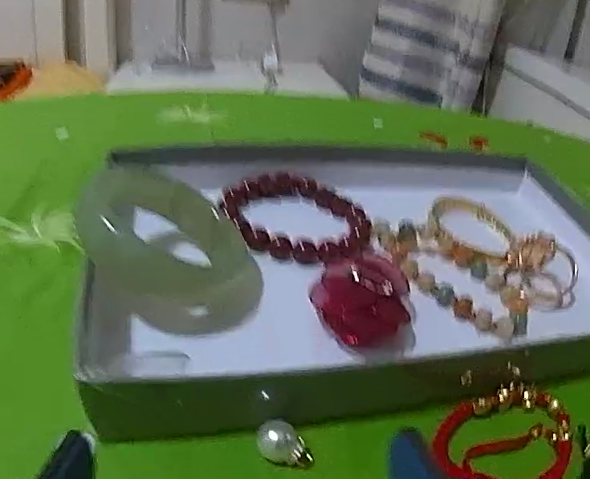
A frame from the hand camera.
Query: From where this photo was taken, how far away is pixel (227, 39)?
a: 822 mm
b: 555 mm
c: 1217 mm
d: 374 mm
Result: c
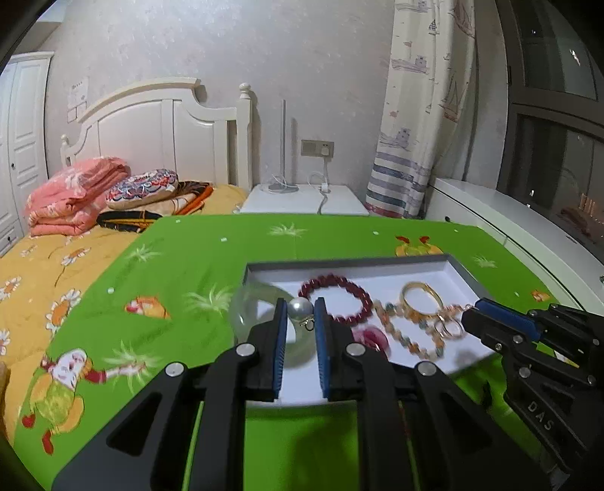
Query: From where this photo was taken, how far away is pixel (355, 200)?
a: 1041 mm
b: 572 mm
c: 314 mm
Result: a
